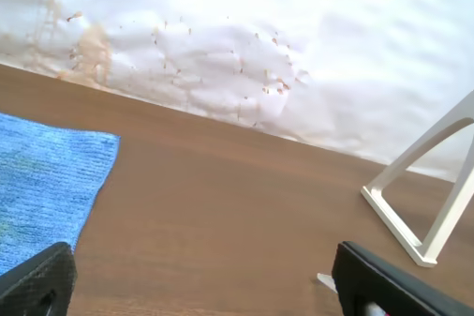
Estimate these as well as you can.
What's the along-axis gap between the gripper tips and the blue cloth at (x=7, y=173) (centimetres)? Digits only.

18.9

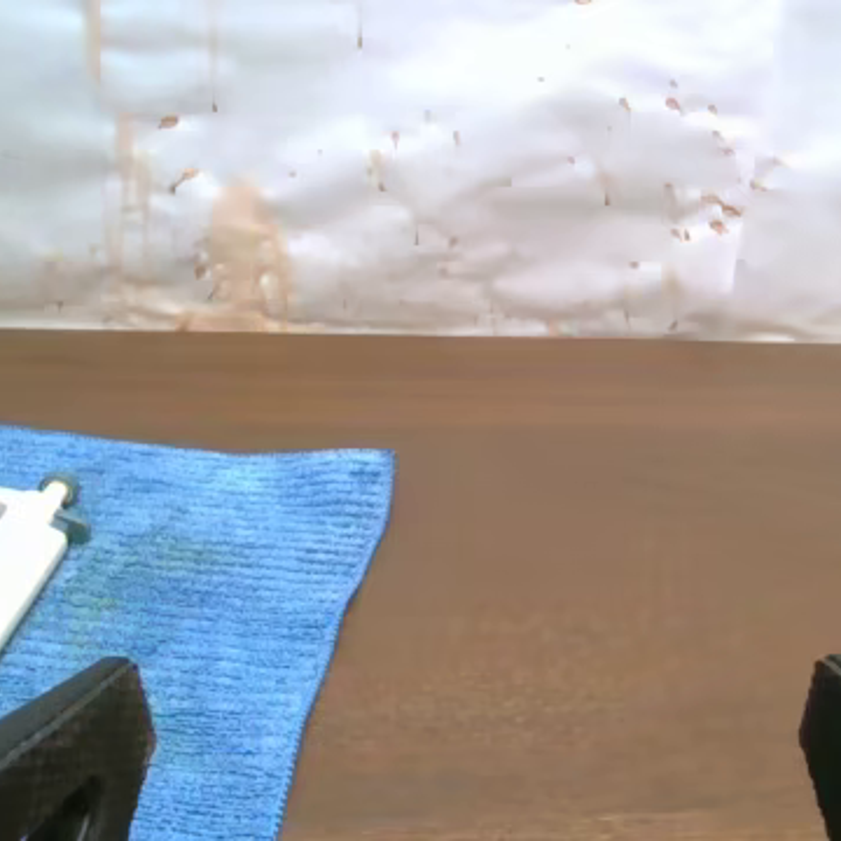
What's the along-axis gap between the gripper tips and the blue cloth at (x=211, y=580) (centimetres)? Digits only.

19.8

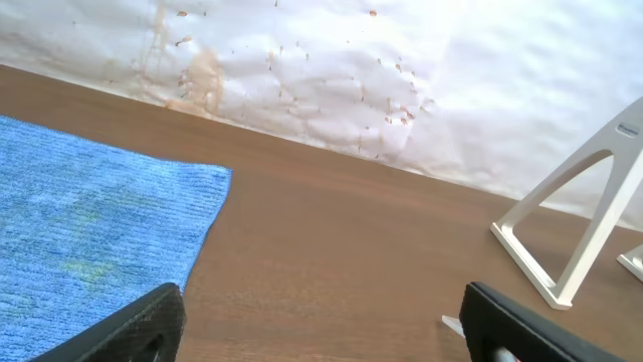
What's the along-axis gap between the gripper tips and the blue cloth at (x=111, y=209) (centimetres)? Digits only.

18.9

